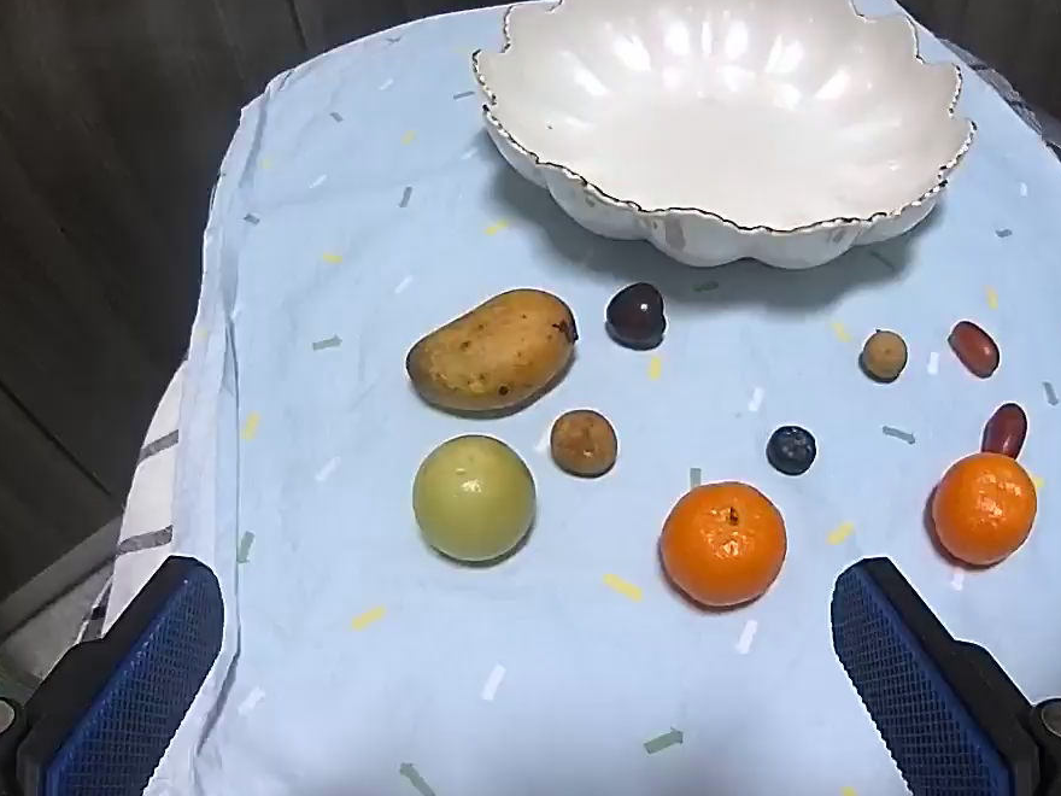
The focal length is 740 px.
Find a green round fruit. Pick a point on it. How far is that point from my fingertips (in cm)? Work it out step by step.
Where the fingertips would meet: pixel (526, 544), depth ≈ 13.1 cm
Green round fruit: pixel (472, 487), depth ≈ 26.4 cm
Forward = object depth − fingertip depth = 26.4 − 13.1 = 13.3 cm
Right of the fingertips ≈ -2.0 cm
Down from the fingertips ≈ 1.5 cm
Distance = √(forward² + right² + down²) = √(13.3² + (-2.0)² + 1.5²) = 13.5 cm
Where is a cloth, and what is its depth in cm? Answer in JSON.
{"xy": [438, 754], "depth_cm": 23.6}
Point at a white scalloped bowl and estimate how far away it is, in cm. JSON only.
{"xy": [726, 117], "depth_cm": 44.7}
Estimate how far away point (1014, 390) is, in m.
0.304
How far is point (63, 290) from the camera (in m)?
0.560
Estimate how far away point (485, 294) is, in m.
0.373
